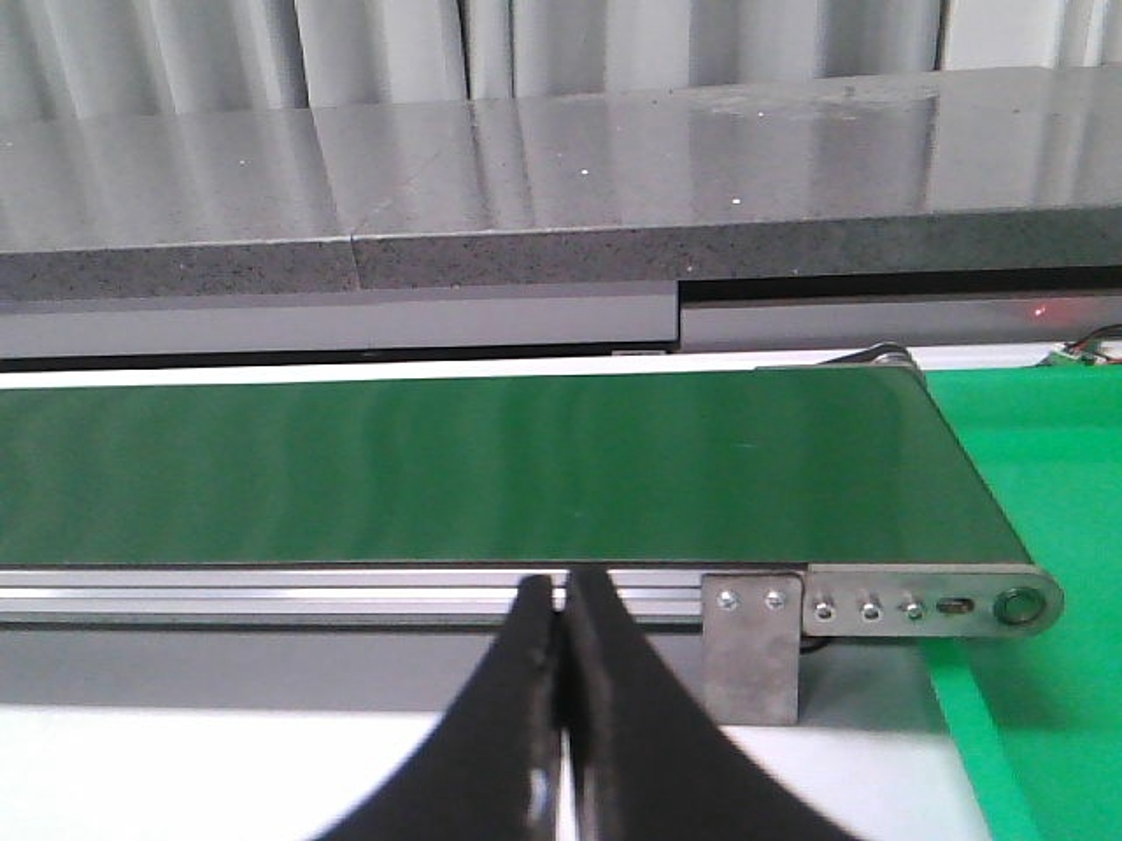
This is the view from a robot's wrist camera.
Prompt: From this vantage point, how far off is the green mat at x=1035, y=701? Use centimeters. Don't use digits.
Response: thirty-two centimetres

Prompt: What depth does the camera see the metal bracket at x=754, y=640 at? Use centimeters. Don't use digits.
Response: thirty centimetres

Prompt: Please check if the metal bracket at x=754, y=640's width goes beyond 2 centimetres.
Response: yes

